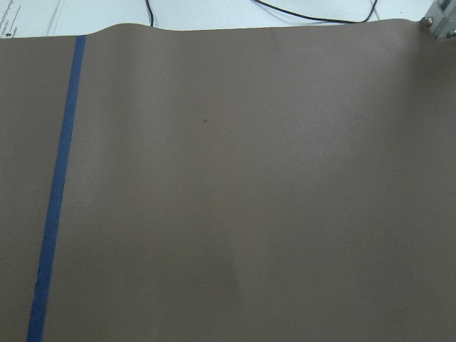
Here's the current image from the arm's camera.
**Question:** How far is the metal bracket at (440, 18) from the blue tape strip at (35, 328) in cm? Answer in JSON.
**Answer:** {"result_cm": 44.6}

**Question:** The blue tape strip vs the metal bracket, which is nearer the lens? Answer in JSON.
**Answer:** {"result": "blue tape strip"}

